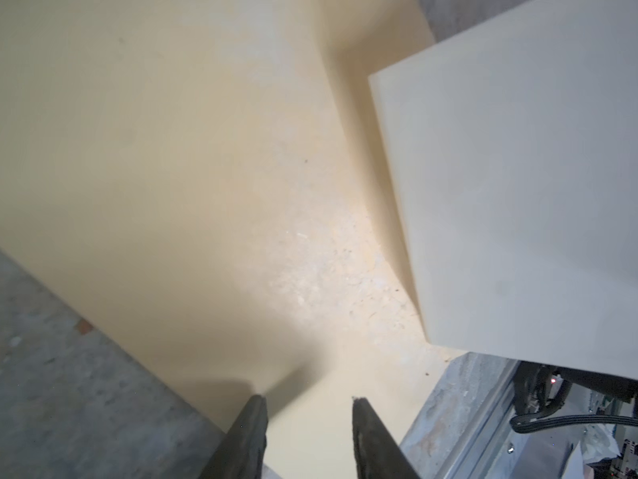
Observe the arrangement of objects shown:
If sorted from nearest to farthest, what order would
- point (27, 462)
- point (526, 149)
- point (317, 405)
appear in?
point (27, 462)
point (526, 149)
point (317, 405)

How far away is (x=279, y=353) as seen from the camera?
97 mm

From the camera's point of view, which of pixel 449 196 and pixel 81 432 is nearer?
pixel 81 432

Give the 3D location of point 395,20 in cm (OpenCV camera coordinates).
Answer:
(3.1, -8.2, 11.4)

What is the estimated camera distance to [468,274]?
0.111m

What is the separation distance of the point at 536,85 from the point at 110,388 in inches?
5.26

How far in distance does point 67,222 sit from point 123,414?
1.95 inches

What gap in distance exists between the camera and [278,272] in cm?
9.3

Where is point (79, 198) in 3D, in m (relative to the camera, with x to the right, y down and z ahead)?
(-0.056, -0.009, 0.061)

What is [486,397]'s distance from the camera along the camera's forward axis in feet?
0.790

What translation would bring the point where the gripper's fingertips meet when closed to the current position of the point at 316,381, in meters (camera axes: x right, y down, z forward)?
(0.003, 0.000, 0.019)

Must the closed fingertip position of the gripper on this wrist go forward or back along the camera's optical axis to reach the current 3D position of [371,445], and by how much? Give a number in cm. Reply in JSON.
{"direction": "back", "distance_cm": 2.1}

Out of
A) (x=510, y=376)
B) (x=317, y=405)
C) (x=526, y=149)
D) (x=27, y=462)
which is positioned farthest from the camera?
(x=510, y=376)

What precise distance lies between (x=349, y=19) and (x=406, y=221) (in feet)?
0.235

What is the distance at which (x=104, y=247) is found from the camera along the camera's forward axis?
0.210ft

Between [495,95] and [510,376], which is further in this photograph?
[510,376]

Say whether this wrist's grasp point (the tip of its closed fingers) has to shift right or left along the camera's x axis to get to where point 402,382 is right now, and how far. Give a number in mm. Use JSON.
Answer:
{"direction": "right", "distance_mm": 52}

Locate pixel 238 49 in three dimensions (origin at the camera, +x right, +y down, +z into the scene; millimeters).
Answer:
(-23, -50, 78)

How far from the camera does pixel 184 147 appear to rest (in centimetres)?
7.2

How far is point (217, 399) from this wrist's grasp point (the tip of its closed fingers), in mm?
31

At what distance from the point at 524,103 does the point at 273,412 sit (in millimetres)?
122

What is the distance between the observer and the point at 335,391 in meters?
0.117

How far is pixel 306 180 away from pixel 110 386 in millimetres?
80

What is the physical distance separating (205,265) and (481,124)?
90 millimetres

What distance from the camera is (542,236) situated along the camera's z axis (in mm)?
92

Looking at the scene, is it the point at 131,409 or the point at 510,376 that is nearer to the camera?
the point at 131,409

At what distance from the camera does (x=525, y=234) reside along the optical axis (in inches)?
3.67
